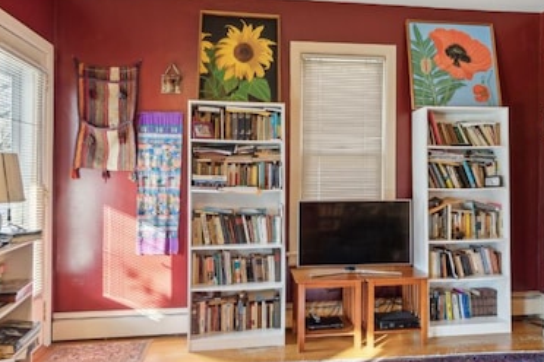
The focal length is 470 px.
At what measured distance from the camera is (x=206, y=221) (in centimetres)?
366

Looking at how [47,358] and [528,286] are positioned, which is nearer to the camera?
[47,358]

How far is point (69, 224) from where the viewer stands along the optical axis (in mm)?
3910

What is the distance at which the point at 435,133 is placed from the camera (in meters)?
3.79

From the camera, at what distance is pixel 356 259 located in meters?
3.72

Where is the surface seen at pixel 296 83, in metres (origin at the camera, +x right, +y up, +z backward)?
(0.21, 0.81, -4.01)

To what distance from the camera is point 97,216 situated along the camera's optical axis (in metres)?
3.92

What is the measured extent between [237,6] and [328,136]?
1.30 m

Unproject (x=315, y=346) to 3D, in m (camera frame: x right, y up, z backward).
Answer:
(0.34, -1.27, -3.57)

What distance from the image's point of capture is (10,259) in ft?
8.53

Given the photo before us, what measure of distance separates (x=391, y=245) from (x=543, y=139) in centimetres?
178

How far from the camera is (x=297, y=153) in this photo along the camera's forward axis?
3995mm

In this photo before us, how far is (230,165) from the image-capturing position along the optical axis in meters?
3.72

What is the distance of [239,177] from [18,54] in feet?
5.41

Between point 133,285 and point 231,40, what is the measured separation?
2154 mm

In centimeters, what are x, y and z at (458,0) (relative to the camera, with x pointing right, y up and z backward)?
(158, 153, -393)

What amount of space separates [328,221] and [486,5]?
2344 mm

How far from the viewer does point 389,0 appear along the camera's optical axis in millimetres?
3991

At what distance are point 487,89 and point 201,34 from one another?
2511mm

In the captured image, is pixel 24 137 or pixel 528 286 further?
pixel 528 286
